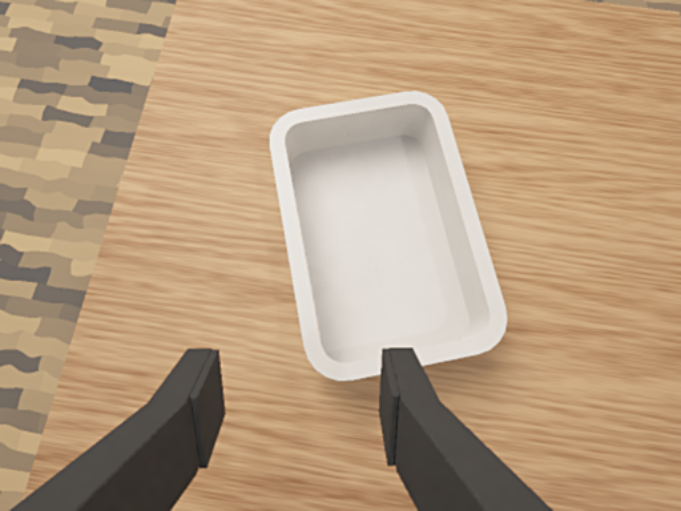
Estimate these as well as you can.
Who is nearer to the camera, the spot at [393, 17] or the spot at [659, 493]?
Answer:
the spot at [659, 493]
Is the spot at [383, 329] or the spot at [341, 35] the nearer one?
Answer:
the spot at [383, 329]
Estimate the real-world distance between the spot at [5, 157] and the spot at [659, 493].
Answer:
35.8 centimetres
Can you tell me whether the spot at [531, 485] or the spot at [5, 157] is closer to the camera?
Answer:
the spot at [531, 485]
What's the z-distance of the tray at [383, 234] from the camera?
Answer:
21.0 centimetres
